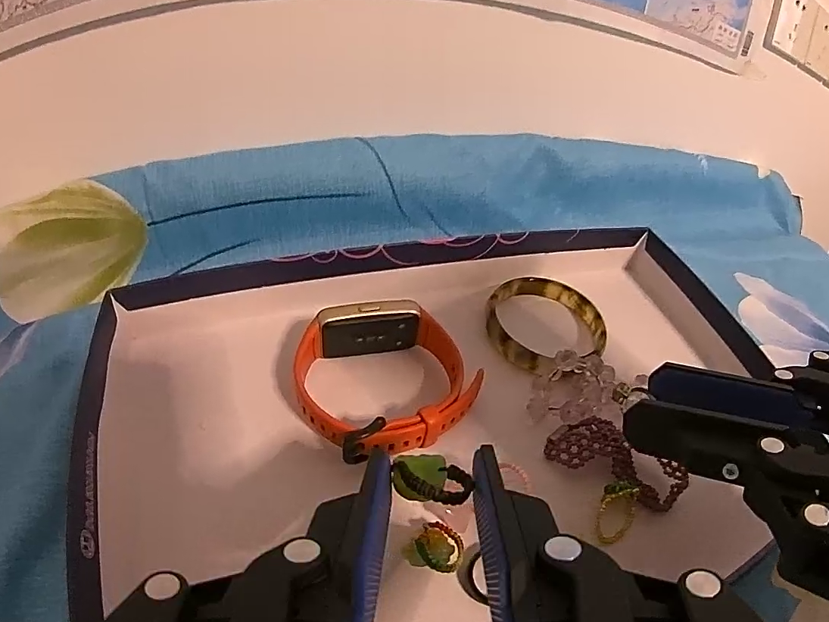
Q1. What does the orange watch measure across? Give it in cm. Leave out the unit.
A1. 6.8

